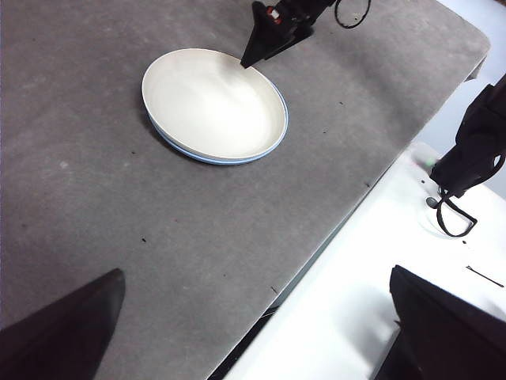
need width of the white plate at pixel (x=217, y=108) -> approximately 20.5cm
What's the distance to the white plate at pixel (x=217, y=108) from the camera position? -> approximately 52.7cm
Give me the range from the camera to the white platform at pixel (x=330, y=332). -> approximately 40.3cm
